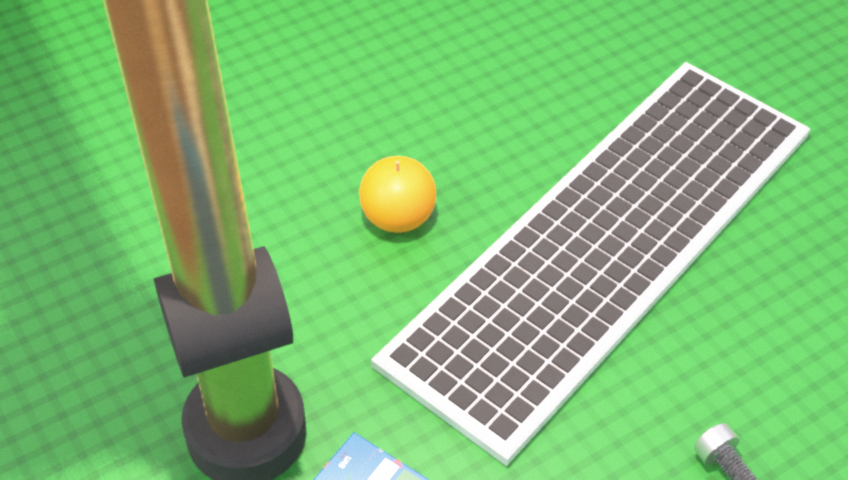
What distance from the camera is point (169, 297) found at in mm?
763

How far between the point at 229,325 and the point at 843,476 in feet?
1.501

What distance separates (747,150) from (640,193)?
0.112 meters

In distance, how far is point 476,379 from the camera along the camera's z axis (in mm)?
931

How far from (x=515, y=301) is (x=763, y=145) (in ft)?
0.918

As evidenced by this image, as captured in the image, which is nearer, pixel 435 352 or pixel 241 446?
pixel 241 446

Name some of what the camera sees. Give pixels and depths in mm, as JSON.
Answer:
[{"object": "keyboard", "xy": [588, 261], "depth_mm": 1002}]

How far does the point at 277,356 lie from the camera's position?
96.2 centimetres

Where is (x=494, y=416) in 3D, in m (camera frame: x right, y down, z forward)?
(0.051, 0.129, 0.914)

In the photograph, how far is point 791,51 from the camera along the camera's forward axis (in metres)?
1.187

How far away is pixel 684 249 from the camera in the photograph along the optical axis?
3.331 feet

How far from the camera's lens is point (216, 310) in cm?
76.1

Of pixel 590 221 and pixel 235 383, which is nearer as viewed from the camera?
pixel 235 383

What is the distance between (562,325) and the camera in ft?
3.158

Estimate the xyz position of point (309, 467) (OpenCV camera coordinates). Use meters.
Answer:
(-0.082, 0.163, 0.902)

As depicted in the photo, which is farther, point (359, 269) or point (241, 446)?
point (359, 269)

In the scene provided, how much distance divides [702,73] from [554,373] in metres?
0.364

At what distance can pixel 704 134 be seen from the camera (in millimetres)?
1097
